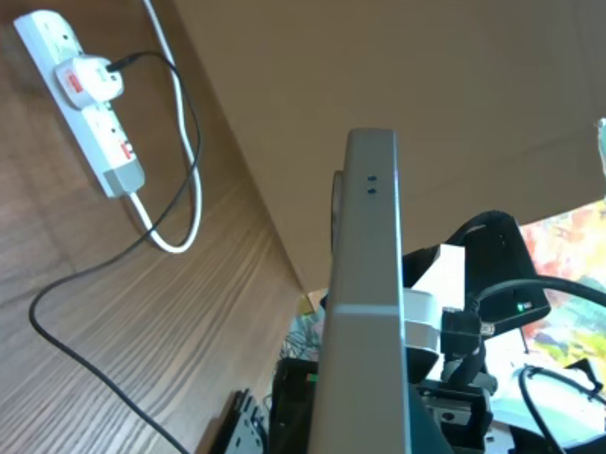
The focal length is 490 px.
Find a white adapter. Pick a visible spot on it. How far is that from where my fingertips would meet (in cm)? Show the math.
Where the fingertips would meet: pixel (363, 409), depth ≈ 9.5 cm
White adapter: pixel (44, 31), depth ≈ 50.0 cm
Ahead = object depth - fingertip depth = 50.0 - 9.5 = 40.5 cm
Right of the fingertips ≈ -33.2 cm
Down from the fingertips ≈ -24.3 cm
Distance = sqrt(ahead^2 + right^2 + down^2) = sqrt(40.5^2 + (-33.2)^2 + (-24.3)^2) = 57.7 cm
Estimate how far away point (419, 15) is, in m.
0.859
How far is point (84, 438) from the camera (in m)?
0.438
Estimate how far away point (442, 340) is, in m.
0.184
